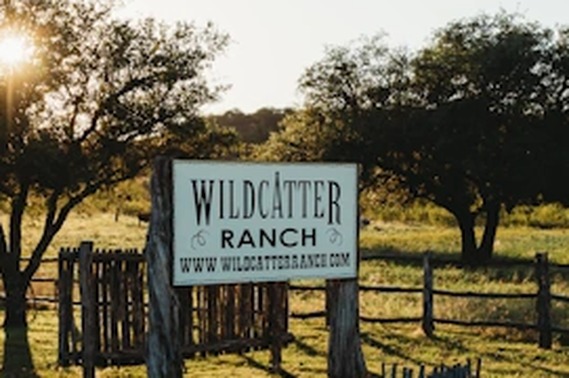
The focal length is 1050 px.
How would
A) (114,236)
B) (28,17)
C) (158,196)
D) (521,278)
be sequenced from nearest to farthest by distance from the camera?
1. (158,196)
2. (28,17)
3. (521,278)
4. (114,236)

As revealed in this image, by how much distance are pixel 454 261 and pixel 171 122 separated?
15.7 metres

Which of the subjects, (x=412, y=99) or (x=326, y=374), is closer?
(x=326, y=374)

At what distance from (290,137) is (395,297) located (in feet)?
47.8

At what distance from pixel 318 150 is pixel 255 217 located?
23914 millimetres

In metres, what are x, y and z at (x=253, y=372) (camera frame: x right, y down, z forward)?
(-0.48, 2.75, 15.77)

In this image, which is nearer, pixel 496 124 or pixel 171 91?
pixel 171 91

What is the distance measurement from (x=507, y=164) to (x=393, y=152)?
15.7ft

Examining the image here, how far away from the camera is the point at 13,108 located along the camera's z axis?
22.1m

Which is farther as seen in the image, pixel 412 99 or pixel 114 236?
pixel 114 236

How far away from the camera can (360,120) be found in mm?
37383

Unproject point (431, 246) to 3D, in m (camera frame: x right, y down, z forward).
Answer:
(6.29, 2.47, 45.94)

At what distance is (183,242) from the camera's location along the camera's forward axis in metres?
12.9

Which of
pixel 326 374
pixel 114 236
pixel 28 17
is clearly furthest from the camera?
pixel 114 236

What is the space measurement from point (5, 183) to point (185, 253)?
1058 cm

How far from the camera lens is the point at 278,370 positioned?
52.0 ft

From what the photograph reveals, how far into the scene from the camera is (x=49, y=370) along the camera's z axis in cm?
1642

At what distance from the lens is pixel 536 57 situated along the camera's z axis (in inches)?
1433

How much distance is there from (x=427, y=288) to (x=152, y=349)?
8.70m

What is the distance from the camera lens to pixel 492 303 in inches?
899

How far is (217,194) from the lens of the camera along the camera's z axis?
43.7 ft

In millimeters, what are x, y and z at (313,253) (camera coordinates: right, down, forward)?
(397, 880, 14550)

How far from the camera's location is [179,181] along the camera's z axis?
42.5 ft
